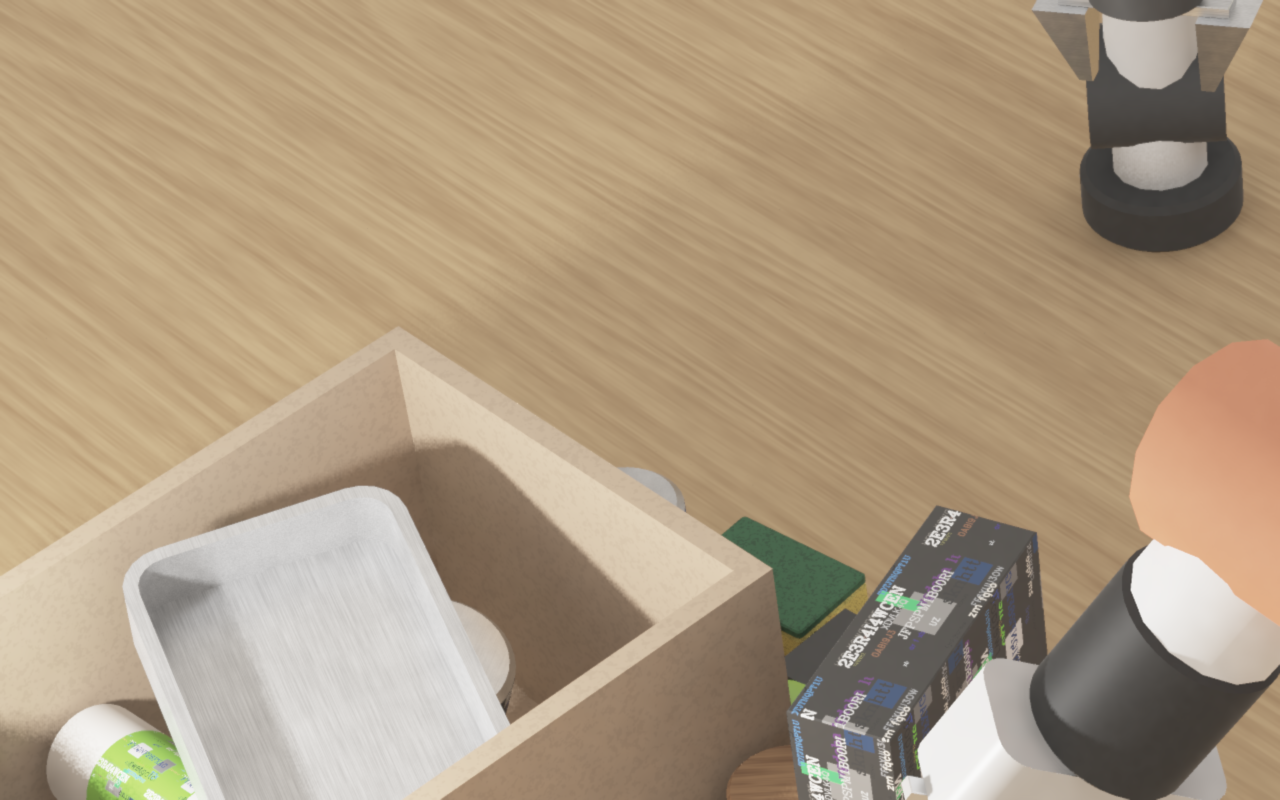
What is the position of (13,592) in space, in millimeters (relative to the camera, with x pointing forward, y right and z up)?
(2323, -321, -99)

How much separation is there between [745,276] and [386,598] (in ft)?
1.719

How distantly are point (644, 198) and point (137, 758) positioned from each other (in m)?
0.681

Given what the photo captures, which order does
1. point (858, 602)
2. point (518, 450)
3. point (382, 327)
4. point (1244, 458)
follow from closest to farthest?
point (1244, 458)
point (518, 450)
point (858, 602)
point (382, 327)

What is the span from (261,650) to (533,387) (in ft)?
1.487

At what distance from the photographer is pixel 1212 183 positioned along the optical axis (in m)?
2.766

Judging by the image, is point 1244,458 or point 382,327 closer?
point 1244,458

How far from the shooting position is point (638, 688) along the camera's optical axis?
2.232m

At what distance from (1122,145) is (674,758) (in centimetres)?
64.2

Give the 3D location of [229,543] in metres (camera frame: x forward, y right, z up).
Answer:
(2.349, -0.213, -0.074)

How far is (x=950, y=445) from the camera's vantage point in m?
2.660

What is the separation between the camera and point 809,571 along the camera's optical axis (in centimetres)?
255.1

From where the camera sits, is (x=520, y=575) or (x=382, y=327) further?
(x=382, y=327)

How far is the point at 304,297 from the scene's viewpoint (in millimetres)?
2846

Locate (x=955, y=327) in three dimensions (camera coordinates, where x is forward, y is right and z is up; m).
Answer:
(2.744, 0.191, 0.044)

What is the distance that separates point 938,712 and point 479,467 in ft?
1.170

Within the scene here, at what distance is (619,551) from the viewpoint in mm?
2353

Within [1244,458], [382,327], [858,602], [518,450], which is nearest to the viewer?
[1244,458]

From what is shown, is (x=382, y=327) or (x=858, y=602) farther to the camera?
(x=382, y=327)

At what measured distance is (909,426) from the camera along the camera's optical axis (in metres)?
2.678

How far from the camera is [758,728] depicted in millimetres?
2313

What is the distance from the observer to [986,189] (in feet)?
9.339

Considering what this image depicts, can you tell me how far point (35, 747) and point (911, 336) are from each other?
0.642 metres
